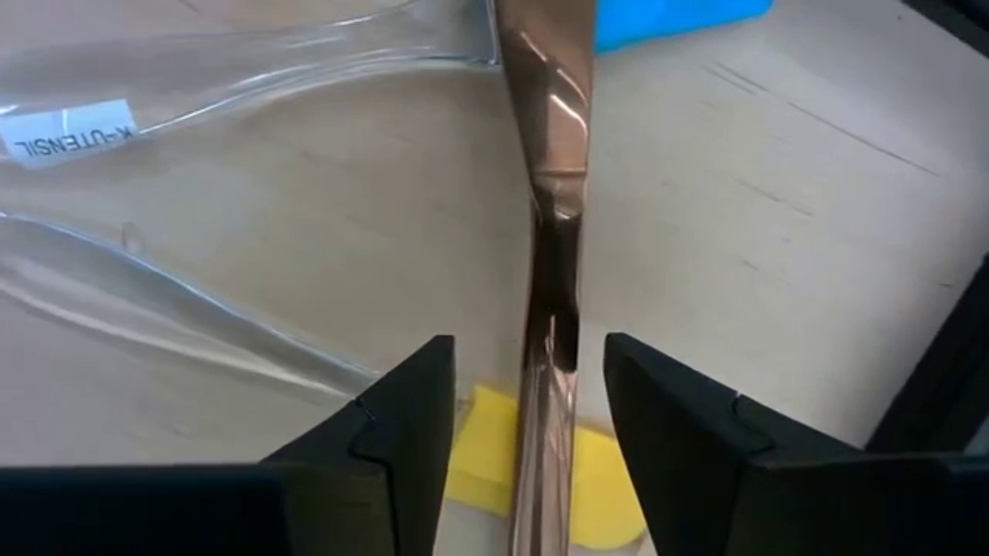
How much space is there between your fingertips and the thin copper knife blade at pixel (544, 25)? Reply in plain English. approx 7.0 cm
